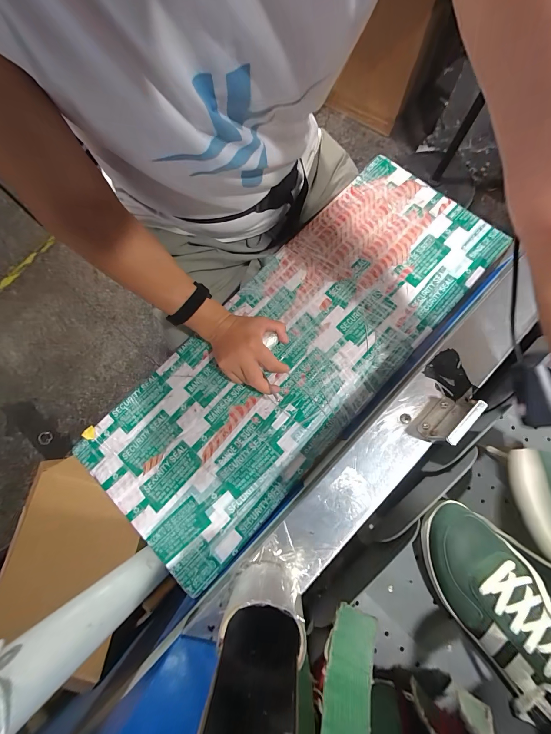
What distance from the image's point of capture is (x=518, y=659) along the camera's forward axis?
0.992 feet

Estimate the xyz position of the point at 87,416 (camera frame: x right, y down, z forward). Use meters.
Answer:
(-0.837, 0.221, 1.228)

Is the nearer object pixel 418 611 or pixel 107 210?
pixel 107 210

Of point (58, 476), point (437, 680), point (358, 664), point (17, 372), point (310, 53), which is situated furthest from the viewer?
point (17, 372)

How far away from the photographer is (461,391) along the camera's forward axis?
395 millimetres

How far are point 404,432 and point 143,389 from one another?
0.44m

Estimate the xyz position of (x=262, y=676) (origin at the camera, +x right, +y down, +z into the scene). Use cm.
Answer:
(-3.4, 81.6, 72.8)

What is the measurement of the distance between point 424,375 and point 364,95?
1.69m

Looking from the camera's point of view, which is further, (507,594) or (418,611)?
(418,611)

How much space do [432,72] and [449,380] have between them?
1.90 m

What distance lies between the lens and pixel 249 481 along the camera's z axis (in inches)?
17.95

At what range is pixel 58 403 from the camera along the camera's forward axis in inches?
49.62

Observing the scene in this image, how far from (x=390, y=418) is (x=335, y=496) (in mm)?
133

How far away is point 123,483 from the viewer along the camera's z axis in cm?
46.7

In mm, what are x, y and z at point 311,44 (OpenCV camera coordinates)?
(29, -262, 224)

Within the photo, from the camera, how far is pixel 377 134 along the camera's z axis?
1429 mm

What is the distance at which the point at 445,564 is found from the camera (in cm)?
34.3

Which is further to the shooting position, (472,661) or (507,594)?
(472,661)

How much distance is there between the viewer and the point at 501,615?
30.8 centimetres

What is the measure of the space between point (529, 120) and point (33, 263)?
1869 millimetres

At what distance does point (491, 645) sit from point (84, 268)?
5.805 feet

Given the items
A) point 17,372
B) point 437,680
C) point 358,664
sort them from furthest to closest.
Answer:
point 17,372, point 437,680, point 358,664

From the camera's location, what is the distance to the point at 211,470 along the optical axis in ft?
1.52
